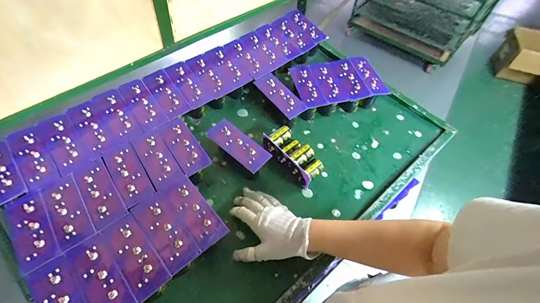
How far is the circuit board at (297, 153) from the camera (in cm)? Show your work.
Opposite edges: (263, 133), (310, 182)
Actual size ≈ 14.2 cm
Apparent size = √((310 - 263)² + (182 - 133)²) = 68 px
Focal length ≈ 280 px
Depth = focal length × actual size / apparent size = 280 × 14.2 / 68 = 58.5 cm
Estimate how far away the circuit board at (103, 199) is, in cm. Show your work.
Opposite edges: (84, 166), (112, 222)
Actual size ≈ 11.1 cm
Apparent size = √((112 - 84)² + (222 - 166)²) = 63 px
Depth = focal length × actual size / apparent size = 280 × 11.1 / 63 = 49.3 cm
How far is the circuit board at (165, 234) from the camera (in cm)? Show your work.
Opposite edges: (145, 201), (187, 265)
Actual size ≈ 12.6 cm
Apparent size = √((187 - 145)² + (265 - 201)²) = 77 px
Depth = focal length × actual size / apparent size = 280 × 12.6 / 77 = 45.8 cm
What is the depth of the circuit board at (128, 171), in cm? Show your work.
Opposite edges: (114, 147), (141, 200)
Actual size ≈ 11.0 cm
Apparent size = √((141 - 114)² + (200 - 147)²) = 59 px
Depth = focal length × actual size / apparent size = 280 × 11.0 / 59 = 52.2 cm
